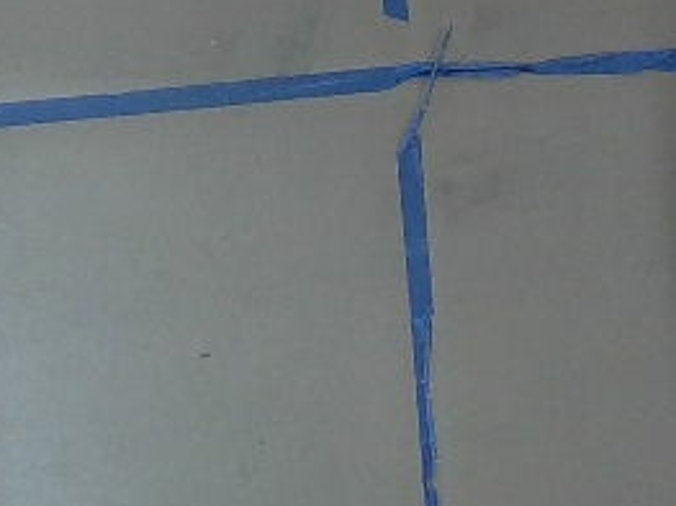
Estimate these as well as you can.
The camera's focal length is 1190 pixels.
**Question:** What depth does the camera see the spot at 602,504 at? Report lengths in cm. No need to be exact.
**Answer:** 52 cm

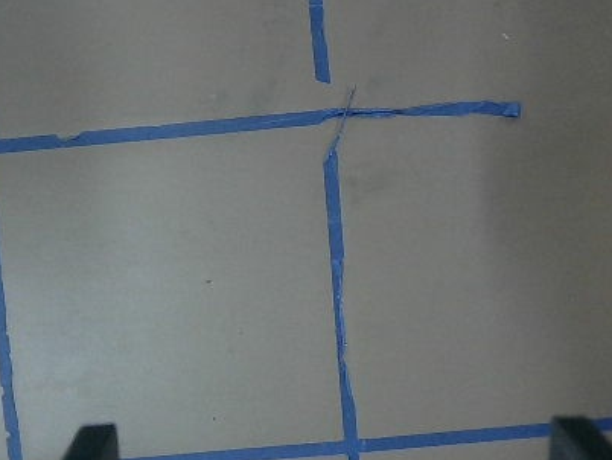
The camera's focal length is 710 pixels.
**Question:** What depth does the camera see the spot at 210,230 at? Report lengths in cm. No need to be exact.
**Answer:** 50 cm

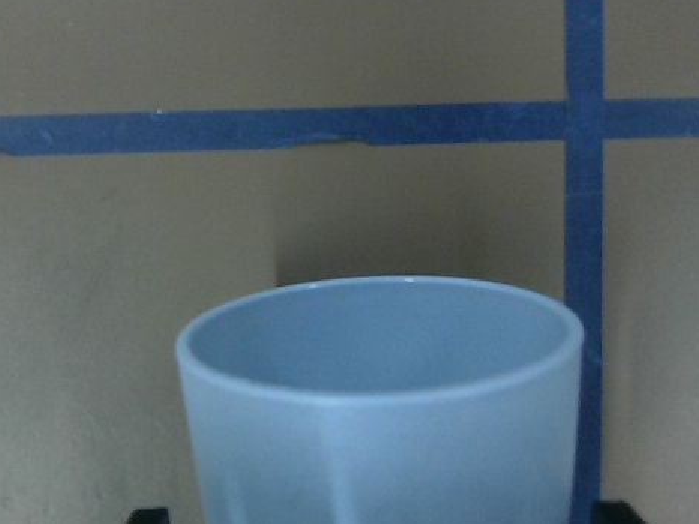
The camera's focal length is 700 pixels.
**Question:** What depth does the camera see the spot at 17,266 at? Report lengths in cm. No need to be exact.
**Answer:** 17 cm

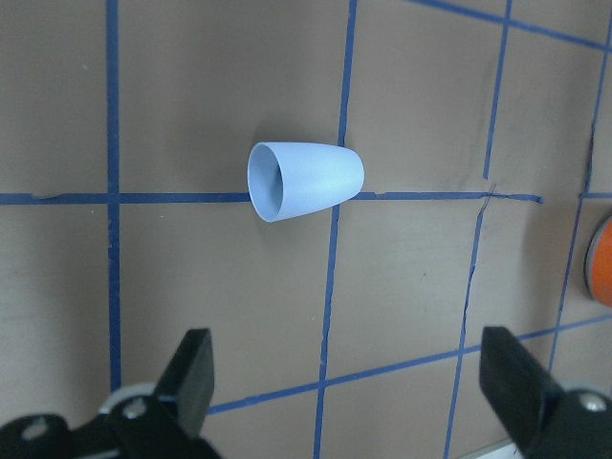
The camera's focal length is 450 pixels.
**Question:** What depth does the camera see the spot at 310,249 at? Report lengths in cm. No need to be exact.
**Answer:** 53 cm

